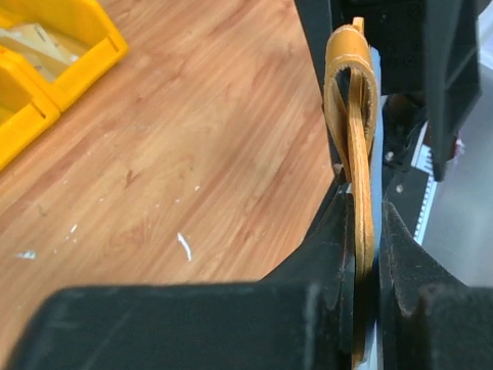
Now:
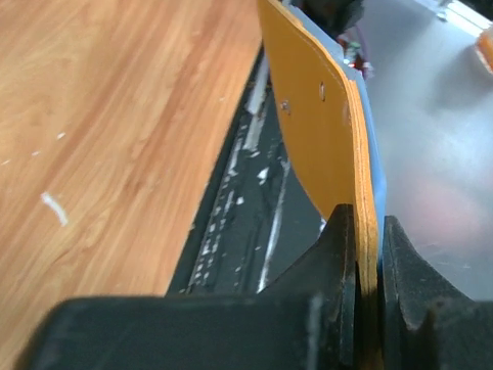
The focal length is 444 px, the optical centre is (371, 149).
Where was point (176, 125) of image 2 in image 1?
[284, 186]
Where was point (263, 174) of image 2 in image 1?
hidden
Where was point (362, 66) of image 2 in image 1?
[455, 143]
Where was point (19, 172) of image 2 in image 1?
[165, 214]
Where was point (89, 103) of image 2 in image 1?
[220, 163]
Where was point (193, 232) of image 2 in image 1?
hidden
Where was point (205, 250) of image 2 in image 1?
hidden
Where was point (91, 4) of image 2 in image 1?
[233, 84]
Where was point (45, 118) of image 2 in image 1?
[188, 173]
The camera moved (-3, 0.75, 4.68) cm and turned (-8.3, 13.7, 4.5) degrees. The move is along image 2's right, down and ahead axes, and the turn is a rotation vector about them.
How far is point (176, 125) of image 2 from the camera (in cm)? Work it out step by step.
In image 1: (284, 186)
Lens distortion: small
Without the rotation = (284, 186) rotated by (8.3, -13.7, -4.5) degrees = (167, 133)
Parallax in x = 167 − 176 = -9 px, too small to triangulate
Depth ≈ 46.4 cm
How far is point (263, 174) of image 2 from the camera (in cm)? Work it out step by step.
In image 1: hidden, so can't triangulate
Depth ≈ 49.2 cm
